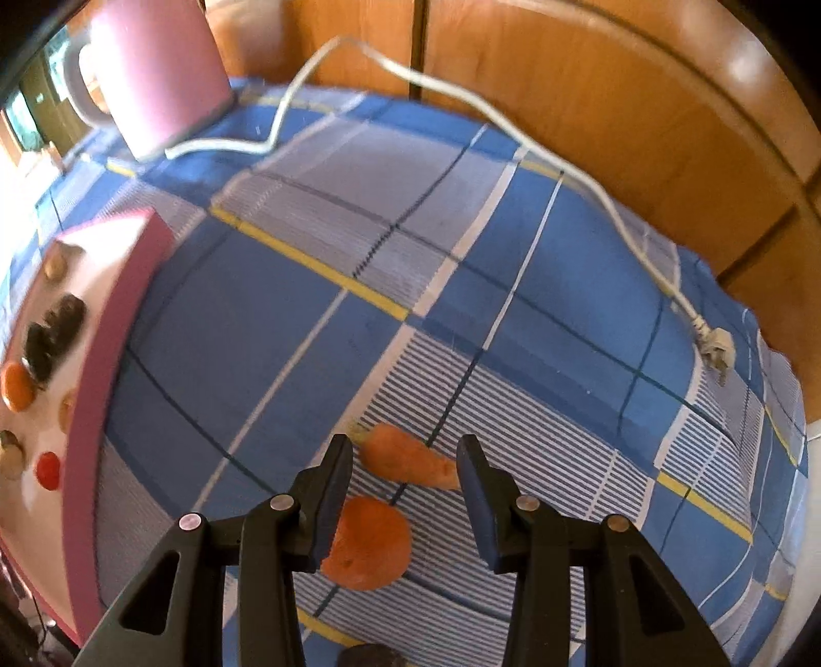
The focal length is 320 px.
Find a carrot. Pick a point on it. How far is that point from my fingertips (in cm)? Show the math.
Where the fingertips would meet: pixel (406, 445), depth ≈ 12.9 cm
Carrot: pixel (411, 458), depth ≈ 12.6 cm
Ahead = object depth − fingertip depth = 12.6 − 12.9 = -0.3 cm
Right of the fingertips ≈ 0.2 cm
Down from the fingertips ≈ 0.5 cm
Distance = √(ahead² + right² + down²) = √((-0.3)² + 0.2² + 0.5²) = 0.6 cm
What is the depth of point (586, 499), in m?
0.132
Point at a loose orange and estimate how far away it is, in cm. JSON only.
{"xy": [367, 544], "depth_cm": 9.6}
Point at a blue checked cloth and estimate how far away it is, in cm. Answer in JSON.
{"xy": [288, 328], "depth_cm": 15.5}
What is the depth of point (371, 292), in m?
0.165
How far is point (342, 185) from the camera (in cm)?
19.2
